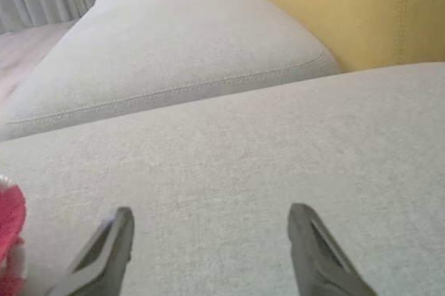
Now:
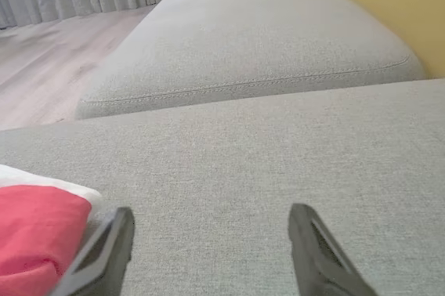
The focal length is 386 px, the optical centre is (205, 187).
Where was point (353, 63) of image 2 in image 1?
[269, 64]
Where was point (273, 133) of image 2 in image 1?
[177, 143]
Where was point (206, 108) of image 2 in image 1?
[116, 121]
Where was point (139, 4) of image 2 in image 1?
[72, 16]
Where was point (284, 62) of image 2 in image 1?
[202, 67]
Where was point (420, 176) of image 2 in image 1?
[313, 174]
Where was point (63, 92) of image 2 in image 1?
out of view
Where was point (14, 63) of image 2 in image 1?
out of view
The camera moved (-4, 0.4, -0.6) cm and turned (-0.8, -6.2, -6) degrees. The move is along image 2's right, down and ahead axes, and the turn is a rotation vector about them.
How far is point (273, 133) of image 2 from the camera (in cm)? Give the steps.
In image 1: (177, 143)
Lens distortion: small
Without the rotation = (177, 143) rotated by (0.8, 6.2, 6) degrees = (224, 137)
Disparity in x = 224 - 273 = -49 px
Pixels from centre = 224 - 205 = 19 px
Depth = (focal length * move right - pixels from centre * move ahead) / disparity = (386 * (-4) - 19 * (-0.6)) / (-49) = (-1544 - (-11.4)) / (-49) = -1532.6 / (-49) = 31.3 cm
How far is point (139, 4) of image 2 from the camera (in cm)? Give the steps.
In image 1: (72, 16)
Lens distortion: small
Without the rotation = (72, 16) rotated by (0.8, 6.2, 6) degrees = (135, 4)
Disparity in x = 135 - 139 = -4 px, too small to triangulate
Depth by eye ≈ 346.5 cm
